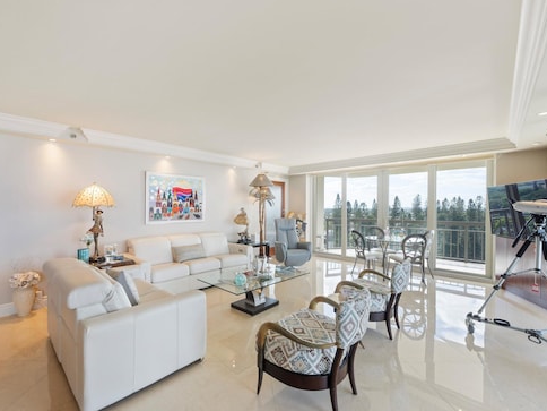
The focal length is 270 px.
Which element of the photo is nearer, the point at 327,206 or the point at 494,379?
the point at 494,379

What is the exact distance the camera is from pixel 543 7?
5.02 feet

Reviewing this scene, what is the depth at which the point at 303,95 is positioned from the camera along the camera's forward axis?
9.00 feet

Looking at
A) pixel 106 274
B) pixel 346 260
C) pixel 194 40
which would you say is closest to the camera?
pixel 194 40

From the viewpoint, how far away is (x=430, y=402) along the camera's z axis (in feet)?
6.40

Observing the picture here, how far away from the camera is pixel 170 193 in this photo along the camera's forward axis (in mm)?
4799

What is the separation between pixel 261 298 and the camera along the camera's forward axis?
3.54 metres

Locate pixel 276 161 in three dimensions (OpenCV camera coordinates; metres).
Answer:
(0.01, -1.03, 6.49)

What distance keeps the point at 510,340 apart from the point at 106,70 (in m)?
4.55

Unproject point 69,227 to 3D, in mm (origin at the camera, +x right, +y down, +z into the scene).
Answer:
(-2956, 312, 3561)

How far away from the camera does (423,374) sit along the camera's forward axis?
2274 millimetres

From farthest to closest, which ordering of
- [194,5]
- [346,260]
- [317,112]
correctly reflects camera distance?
[346,260] → [317,112] → [194,5]

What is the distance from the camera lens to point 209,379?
2.02 m

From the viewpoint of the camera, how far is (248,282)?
10.7 ft

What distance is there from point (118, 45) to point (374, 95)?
2.28 metres

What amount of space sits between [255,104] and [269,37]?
111 cm

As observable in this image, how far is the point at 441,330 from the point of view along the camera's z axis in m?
3.11

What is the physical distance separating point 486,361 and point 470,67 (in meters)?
2.48

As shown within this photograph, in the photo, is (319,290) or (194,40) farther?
(319,290)

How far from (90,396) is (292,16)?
264 centimetres

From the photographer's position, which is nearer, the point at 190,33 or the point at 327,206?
the point at 190,33

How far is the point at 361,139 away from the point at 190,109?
2821mm

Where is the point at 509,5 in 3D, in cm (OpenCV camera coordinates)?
(125, -108, 165)
